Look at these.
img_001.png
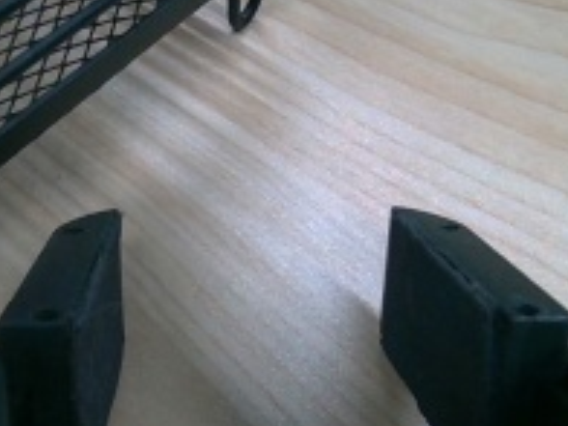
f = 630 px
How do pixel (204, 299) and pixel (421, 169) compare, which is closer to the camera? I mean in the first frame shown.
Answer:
Of pixel (421, 169) and pixel (204, 299), the one nearer the lens is pixel (204, 299).
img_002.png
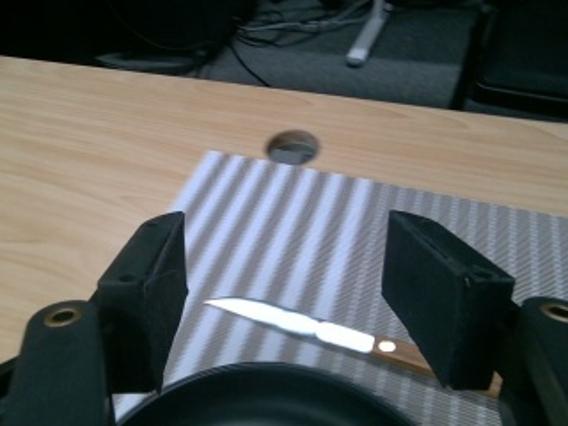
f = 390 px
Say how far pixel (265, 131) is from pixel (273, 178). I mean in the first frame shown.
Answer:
The segment joining pixel (265, 131) and pixel (273, 178) has a length of 12 mm.
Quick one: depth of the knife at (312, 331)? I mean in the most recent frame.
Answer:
Seen from the camera, the knife at (312, 331) lies at a depth of 243 mm.
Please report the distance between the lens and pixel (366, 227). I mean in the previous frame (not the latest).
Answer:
The camera sees pixel (366, 227) at a depth of 123 mm.
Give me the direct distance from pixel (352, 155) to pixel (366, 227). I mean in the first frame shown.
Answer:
In the real scene, pixel (352, 155) and pixel (366, 227) are separated by 17 mm, point to point.
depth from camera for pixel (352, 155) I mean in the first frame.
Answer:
From the lens, pixel (352, 155) is about 132 mm away.
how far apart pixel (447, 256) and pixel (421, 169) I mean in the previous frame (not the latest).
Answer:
The distance from pixel (447, 256) to pixel (421, 169) is 54 mm.
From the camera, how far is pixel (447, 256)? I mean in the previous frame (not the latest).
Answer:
Along the camera's viewing axis, pixel (447, 256) is 81 mm out.
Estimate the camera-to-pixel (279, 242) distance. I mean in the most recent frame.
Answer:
Looking through the camera, pixel (279, 242) is about 287 mm away.
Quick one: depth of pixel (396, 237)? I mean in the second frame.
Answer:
Pixel (396, 237) is at a depth of 93 mm.
